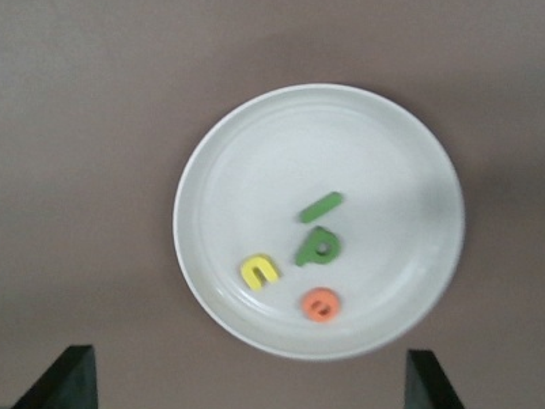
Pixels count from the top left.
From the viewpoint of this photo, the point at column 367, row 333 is 15.7 inches away.
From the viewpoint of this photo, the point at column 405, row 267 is 15.3 inches away.
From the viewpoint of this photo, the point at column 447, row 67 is 13.9 inches away.
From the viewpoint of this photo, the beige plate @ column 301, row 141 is 14.5 inches away.
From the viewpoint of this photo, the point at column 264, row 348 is 15.4 inches away.
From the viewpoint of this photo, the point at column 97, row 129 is 14.8 inches away.
